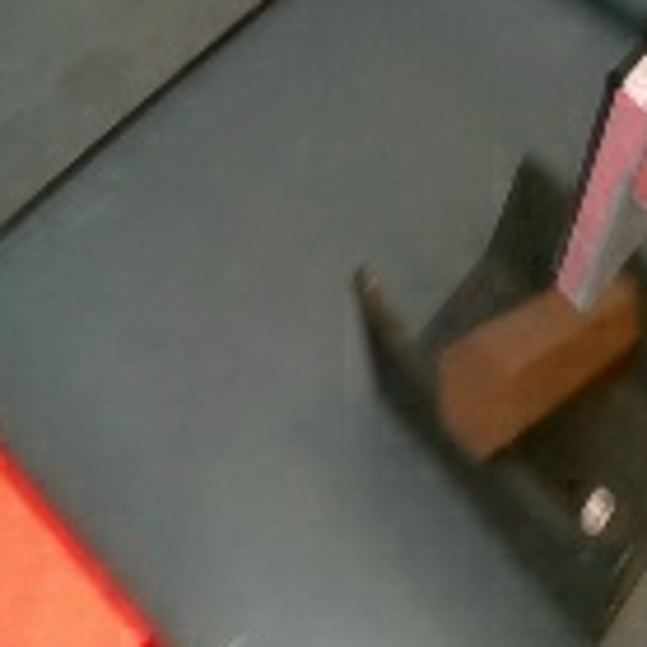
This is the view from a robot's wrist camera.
I'd like to know the distance between the point at x=435, y=560 and the point at x=253, y=602.
Options: 76 millimeters | 42 millimeters
-> 76 millimeters
I want to know how far the point at x=39, y=25 is from the point at x=411, y=137.
Options: 217 millimeters | 961 millimeters | 103 millimeters | 457 millimeters
-> 217 millimeters
distance from camera to the point at x=141, y=174?
Options: 833 millimeters | 213 millimeters | 422 millimeters | 108 millimeters
-> 422 millimeters
Find the depth of the point at x=411, y=137.
Options: 660 millimeters | 397 millimeters | 1097 millimeters | 1824 millimeters
-> 397 millimeters
From the camera, how far is the point at x=253, y=602?
Options: 646 millimeters | 312 millimeters | 150 millimeters
-> 312 millimeters
need distance the point at x=351, y=211 to the point at x=141, y=174
Options: 195 millimeters | 126 millimeters
-> 126 millimeters
Is the point at x=39, y=25 further away from the camera than the point at x=435, y=560?
Options: No | Yes
-> Yes
